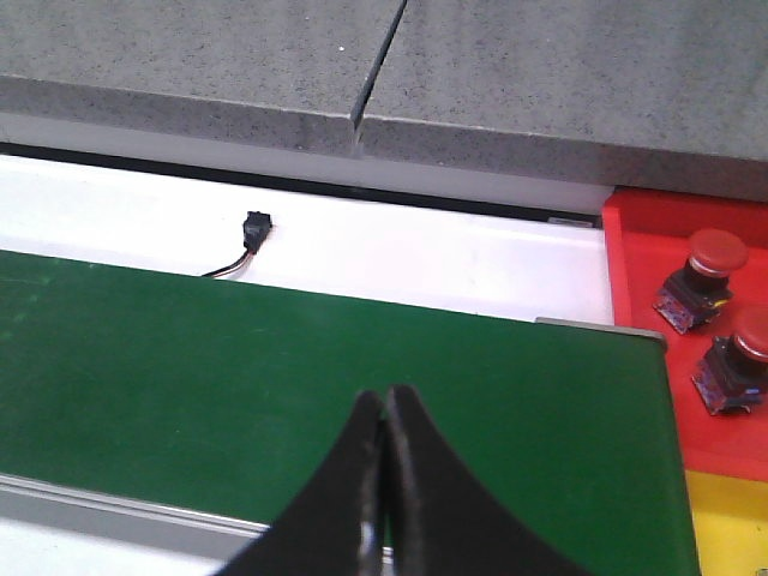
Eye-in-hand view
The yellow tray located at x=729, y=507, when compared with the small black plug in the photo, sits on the right.
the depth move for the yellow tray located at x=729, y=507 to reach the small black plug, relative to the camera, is farther
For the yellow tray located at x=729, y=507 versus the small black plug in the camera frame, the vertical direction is down.
